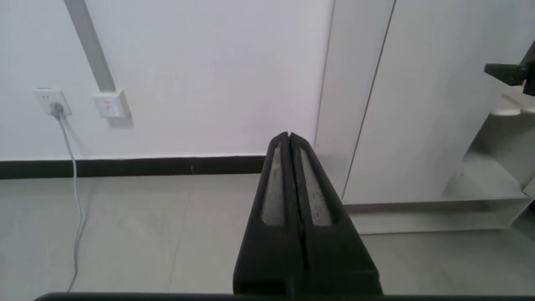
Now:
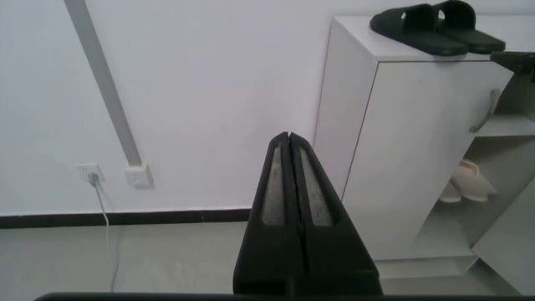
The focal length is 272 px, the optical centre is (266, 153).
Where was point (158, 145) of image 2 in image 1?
[134, 61]
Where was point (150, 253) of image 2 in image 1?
[126, 207]
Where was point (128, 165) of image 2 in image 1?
[98, 91]
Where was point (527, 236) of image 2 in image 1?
out of view
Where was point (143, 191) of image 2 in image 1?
[119, 131]
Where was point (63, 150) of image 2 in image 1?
[15, 68]
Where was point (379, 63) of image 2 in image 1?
out of view
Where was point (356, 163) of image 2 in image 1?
[393, 20]
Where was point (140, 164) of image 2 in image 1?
[113, 89]
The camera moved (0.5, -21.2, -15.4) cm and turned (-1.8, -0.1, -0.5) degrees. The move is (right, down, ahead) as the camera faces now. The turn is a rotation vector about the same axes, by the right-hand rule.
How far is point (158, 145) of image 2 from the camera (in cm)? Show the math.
In image 1: (134, 61)
Lens distortion: small
Without the rotation = (134, 61) rotated by (1.8, 0.1, 0.5) degrees = (134, 50)
Parallax in y = 50 - 145 = -95 px
Pixels from centre = 50 - 153 = -103 px
Depth = (focal length × move down - pixels from centre × move ahead) / parallax = (272 × (-21.2) - (-103) × (-15.4)) / (-95) = (-5766.4 - 1586.2) / (-95) = -7352.6 / (-95) = 77.4 cm
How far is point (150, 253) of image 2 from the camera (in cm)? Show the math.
In image 1: (126, 207)
Lens distortion: small
Without the rotation = (126, 207) rotated by (1.8, 0.1, 0.5) degrees = (127, 197)
Parallax in y = 197 - 253 = -56 px
Pixels from centre = 197 - 153 = 44 px
Depth = (focal length × move down - pixels from centre × move ahead) / parallax = (272 × (-21.2) - 44 × (-15.4)) / (-56) = (-5766.4 - (-677.6)) / (-56) = -5088.8 / (-56) = 90.9 cm
